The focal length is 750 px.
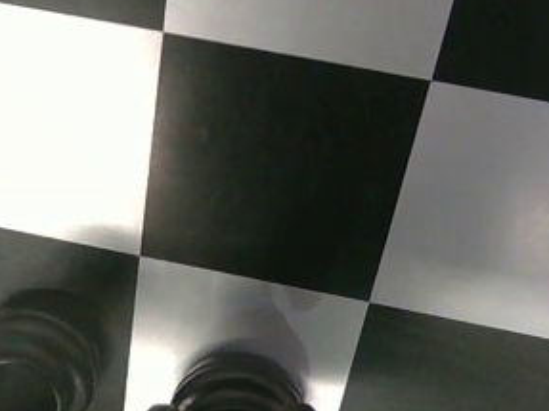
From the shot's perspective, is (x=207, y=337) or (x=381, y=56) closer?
(x=381, y=56)

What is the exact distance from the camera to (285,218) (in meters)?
0.097

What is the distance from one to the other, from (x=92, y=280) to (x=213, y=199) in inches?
0.88

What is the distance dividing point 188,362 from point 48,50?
49 mm

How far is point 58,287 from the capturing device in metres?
0.105

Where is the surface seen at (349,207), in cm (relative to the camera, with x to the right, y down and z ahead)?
(0.9, 0.0, 9.5)

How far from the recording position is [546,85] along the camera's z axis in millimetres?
86

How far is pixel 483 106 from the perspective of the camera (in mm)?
87

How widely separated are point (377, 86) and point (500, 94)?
1.4cm

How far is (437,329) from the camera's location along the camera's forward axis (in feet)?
0.335

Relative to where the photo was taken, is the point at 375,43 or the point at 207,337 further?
the point at 207,337

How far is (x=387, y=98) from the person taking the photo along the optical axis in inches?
3.47

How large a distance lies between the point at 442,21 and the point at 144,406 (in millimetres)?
71

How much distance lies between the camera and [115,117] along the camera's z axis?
92 mm

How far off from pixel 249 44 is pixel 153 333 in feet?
0.147

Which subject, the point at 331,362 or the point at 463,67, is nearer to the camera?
the point at 463,67

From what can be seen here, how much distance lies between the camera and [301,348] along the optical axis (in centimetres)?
10.6

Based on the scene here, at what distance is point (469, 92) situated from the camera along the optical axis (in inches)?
3.42

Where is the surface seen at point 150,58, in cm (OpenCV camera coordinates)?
(-1.5, -1.8, 8.8)

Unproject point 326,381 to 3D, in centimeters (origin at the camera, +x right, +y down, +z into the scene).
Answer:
(0.7, 2.5, 10.8)

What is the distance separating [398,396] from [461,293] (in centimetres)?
1.9
